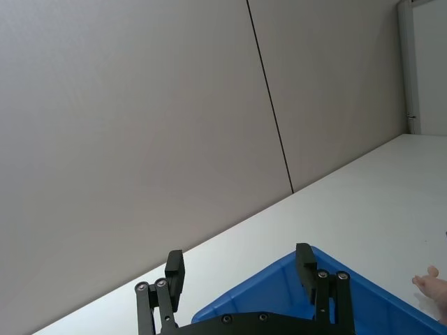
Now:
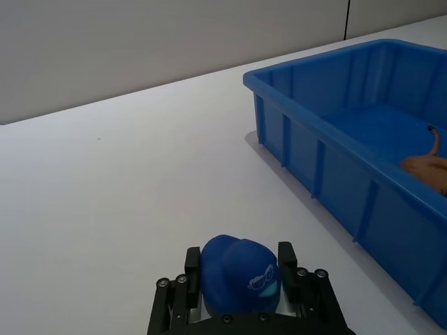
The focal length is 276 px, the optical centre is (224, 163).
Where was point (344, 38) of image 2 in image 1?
[292, 192]
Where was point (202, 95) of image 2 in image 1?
hidden
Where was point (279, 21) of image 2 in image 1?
[231, 198]
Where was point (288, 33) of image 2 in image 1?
[242, 204]
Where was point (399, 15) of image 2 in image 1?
[333, 161]
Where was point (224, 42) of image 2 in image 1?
[187, 229]
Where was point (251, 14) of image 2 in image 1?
[206, 201]
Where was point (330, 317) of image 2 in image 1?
on the gripper
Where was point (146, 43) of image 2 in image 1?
[118, 252]
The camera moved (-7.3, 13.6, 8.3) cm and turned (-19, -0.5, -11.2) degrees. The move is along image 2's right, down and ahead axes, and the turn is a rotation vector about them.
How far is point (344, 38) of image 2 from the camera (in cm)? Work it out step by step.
Same point in image 1: (292, 192)
Lens distortion: small
Corrected for the turn = (292, 192) rotated by (19, 0.5, 11.2) degrees = (297, 113)
Disparity in y = 113 - 38 = 75 px
Pixels from centre = 113 - 163 = -50 px
Depth = (focal length * move down - pixels from centre * move ahead) / disparity = (276 * 13.6 - (-50) * 8.3) / 75 = (3753.6 - (-415)) / 75 = 4168.6 / 75 = 55.6 cm
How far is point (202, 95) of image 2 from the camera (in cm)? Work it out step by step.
Same point in image 1: hidden, so can't triangulate
Estimated depth ~ 39.0 cm
